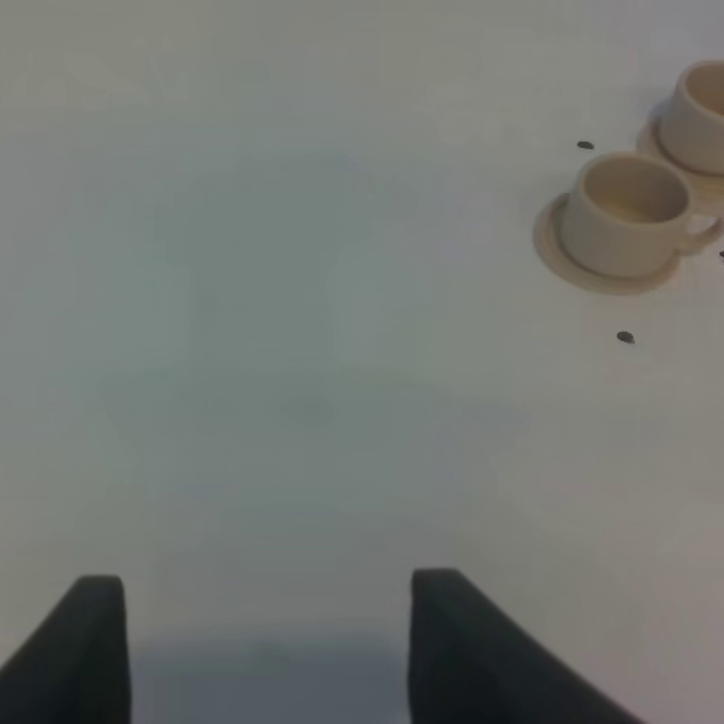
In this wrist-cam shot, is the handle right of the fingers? Yes.
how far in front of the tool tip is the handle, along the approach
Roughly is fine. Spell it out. Twenty-eight centimetres.
